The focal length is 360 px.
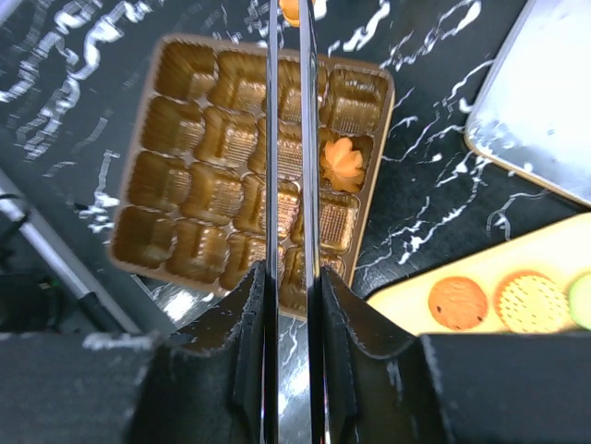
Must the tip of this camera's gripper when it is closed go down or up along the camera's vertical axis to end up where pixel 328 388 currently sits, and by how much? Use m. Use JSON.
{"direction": "down", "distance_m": 0.030}

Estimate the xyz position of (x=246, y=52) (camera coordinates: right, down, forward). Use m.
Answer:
(-0.039, -0.128, 0.265)

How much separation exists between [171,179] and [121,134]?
7.4 centimetres

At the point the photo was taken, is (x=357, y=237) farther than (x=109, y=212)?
No

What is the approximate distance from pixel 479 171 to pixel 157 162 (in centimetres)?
25.9

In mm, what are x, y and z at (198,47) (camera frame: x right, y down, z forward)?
(-77, -136, 274)

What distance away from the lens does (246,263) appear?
293mm

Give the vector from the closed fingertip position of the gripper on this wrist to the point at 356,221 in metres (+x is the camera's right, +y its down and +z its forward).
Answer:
(0.040, -0.022, 0.093)

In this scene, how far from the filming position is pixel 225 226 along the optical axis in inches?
11.84

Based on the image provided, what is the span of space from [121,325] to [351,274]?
22.5 cm

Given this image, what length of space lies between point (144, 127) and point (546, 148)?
0.310 m

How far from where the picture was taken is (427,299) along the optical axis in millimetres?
284

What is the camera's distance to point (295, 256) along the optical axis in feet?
0.937

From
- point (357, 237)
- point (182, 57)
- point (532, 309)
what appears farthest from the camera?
point (182, 57)

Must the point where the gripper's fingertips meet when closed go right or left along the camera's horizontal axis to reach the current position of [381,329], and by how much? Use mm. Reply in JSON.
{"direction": "right", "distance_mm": 20}

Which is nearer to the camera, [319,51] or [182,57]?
[182,57]

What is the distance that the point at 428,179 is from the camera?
29.4 cm

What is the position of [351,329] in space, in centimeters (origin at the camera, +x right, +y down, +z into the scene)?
(1.2, 2.3, 8.2)

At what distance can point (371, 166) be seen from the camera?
0.793ft

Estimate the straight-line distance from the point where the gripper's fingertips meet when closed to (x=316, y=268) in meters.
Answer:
0.035

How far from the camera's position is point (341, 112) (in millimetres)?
284

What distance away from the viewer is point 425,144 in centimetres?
29.6

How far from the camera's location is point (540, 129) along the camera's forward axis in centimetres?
28.2

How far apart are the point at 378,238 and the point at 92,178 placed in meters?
0.266

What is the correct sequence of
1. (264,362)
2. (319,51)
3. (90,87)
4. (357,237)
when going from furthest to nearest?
(90,87)
(319,51)
(357,237)
(264,362)

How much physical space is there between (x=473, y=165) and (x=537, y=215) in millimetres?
63

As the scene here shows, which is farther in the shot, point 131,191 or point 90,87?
point 90,87
